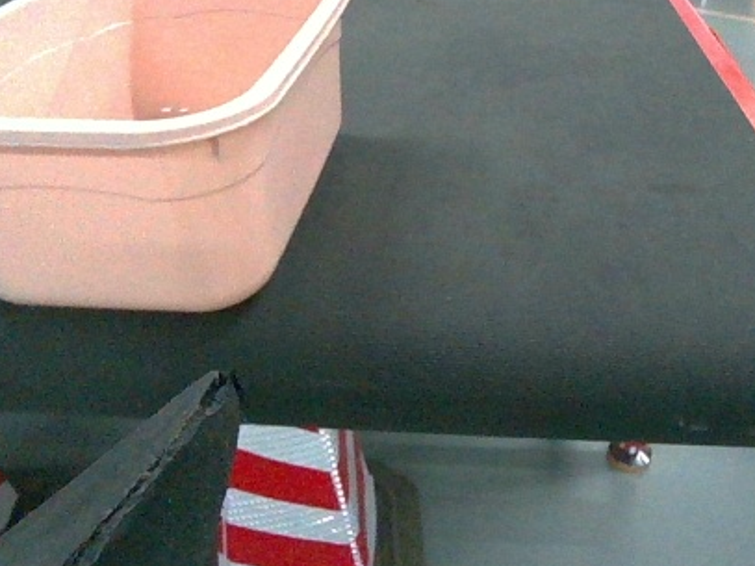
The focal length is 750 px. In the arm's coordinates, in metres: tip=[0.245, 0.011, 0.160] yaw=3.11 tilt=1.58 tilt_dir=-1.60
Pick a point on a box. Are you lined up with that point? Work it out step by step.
Box: pixel (123, 190)
Going straight down, the gripper lands: below the picture
Offset right in the picture ≈ -0.200 m
Offset up in the picture ≈ 0.275 m
Picture right, in the arm's axes = (cos(yaw), sin(yaw)) = (cos(3.11), sin(3.11)) = (-1.000, 0.032)
Picture up, in the arm's axes = (-sin(yaw), cos(yaw)) = (-0.032, -1.000)
Move = offset right · picture right + offset up · picture up = -0.200 · (-1.000, 0.032) + 0.275 · (-0.032, -1.000) = (0.191, -0.281) m
Goal = tip + move = (0.245, 0.011) + (0.191, -0.281) = (0.436, -0.270) m
Length of the move = √(0.191² + (-0.281)²) = 0.340 m
Lined up (within 0.02 m)? 0.340 ≥ 0.02, so no
